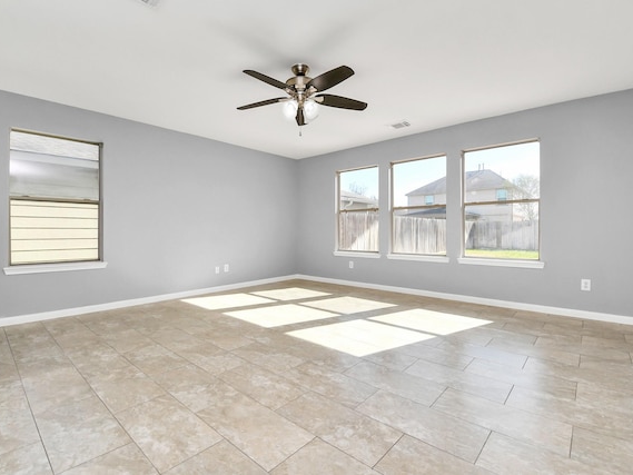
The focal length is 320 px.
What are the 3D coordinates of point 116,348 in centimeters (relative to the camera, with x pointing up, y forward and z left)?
(-101, 284, 183)

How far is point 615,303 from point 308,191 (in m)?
5.01

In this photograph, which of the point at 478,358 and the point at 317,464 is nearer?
the point at 317,464

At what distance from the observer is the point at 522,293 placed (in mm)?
4387

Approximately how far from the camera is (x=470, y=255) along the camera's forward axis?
4.90 meters

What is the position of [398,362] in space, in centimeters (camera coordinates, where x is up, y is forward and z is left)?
(-101, 264, -66)

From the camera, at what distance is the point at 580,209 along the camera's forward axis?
13.2 feet

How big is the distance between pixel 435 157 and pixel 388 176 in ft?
2.69

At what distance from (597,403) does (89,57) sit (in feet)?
15.4

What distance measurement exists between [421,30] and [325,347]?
276 cm

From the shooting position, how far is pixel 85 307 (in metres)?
4.01

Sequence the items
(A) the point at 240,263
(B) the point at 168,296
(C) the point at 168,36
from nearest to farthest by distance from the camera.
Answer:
(C) the point at 168,36
(B) the point at 168,296
(A) the point at 240,263

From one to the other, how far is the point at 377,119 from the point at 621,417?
386 centimetres

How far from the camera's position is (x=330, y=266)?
649 centimetres

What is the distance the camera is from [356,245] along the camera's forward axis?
6.24 meters

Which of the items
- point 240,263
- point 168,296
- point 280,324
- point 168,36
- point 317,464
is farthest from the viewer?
point 240,263

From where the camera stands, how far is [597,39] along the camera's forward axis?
2700 millimetres

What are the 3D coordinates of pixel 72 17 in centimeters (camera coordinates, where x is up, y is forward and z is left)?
(161, 228, 179)

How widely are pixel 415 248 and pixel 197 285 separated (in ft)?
12.1

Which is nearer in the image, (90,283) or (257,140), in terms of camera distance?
(90,283)

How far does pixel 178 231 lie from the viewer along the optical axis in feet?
16.3

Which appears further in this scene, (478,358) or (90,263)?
(90,263)

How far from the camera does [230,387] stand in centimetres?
218
